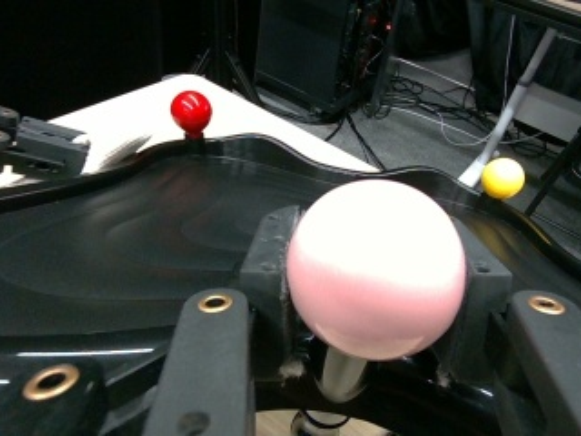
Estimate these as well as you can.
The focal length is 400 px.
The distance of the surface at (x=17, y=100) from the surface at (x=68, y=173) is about 112.4 cm.
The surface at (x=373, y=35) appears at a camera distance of 177.0 cm.
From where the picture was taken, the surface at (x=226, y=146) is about 32.6 cm away.
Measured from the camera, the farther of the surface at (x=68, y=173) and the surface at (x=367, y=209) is the surface at (x=68, y=173).
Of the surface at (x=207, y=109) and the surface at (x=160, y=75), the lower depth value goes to the surface at (x=207, y=109).
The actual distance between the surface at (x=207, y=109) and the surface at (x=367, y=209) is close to 25.2 cm.
